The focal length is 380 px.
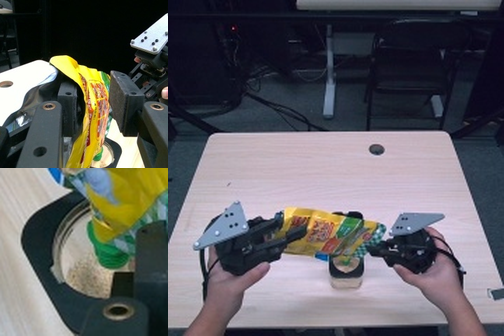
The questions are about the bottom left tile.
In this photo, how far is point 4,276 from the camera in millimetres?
272

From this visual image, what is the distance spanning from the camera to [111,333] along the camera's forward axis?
67 mm

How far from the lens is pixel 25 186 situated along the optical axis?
310 millimetres

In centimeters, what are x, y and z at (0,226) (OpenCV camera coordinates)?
(-6.0, -2.0, 29.5)

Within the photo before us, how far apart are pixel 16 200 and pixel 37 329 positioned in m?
0.110

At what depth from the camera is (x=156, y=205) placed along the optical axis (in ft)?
0.397

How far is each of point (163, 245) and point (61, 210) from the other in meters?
0.099

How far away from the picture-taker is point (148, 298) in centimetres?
7.7

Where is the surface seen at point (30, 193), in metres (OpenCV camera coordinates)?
(-0.041, -0.047, 0.306)

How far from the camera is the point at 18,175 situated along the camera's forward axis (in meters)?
0.318

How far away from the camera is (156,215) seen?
125mm

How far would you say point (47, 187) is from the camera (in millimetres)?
305

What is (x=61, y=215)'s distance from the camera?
18.0cm

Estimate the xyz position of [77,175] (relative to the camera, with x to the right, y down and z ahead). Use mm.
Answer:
(-2, -29, 145)
